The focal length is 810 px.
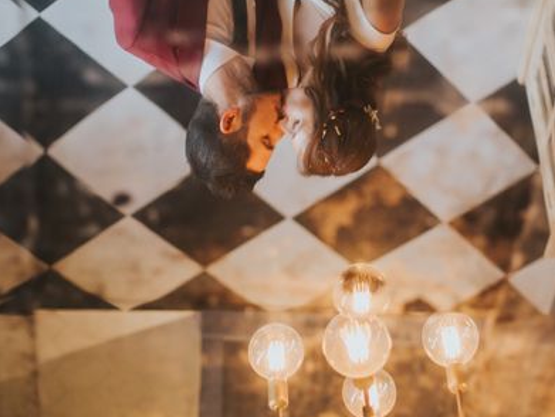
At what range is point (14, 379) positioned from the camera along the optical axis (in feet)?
9.62

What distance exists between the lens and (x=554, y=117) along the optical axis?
93.2 inches

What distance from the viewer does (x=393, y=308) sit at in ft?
9.72

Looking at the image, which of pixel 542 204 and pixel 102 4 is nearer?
pixel 102 4

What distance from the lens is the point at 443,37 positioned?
7.51 ft

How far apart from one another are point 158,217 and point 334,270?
0.64m

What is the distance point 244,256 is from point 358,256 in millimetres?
389

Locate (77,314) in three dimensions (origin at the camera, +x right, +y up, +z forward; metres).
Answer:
(-0.69, -0.36, 2.86)

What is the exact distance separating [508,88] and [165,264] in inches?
49.6

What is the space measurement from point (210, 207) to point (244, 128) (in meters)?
0.40

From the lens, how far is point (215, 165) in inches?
96.9

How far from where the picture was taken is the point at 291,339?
7.71 feet

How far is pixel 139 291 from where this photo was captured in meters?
2.85

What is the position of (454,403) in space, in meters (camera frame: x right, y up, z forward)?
(0.67, -0.74, 3.07)

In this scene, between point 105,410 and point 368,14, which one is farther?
point 105,410

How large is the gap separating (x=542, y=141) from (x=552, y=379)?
3.54 ft

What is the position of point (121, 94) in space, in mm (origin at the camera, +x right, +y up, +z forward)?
(-444, 326, 2337)

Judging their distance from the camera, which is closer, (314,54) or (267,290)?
(314,54)

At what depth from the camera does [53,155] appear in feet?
8.15

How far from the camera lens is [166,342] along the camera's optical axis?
2.97 m

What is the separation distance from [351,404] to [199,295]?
0.78m
